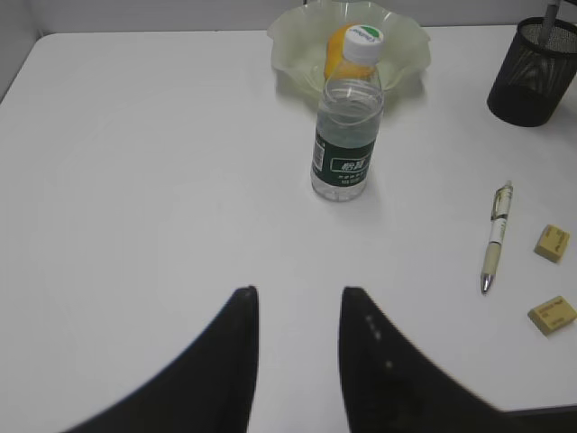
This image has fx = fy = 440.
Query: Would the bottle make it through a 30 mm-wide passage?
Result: no
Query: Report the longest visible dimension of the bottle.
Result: approx. 168 mm
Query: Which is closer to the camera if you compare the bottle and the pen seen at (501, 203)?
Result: the bottle
